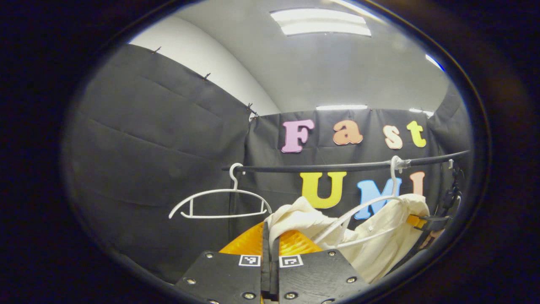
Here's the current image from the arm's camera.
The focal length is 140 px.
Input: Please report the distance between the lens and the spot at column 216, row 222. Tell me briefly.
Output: Estimated at 833 millimeters.
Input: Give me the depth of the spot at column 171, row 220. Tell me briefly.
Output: About 567 millimeters.
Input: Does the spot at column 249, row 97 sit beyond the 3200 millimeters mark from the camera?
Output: No.
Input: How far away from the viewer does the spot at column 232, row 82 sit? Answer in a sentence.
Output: It's 1655 millimeters away.
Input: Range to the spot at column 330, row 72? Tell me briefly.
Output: Roughly 1760 millimeters from the viewpoint.
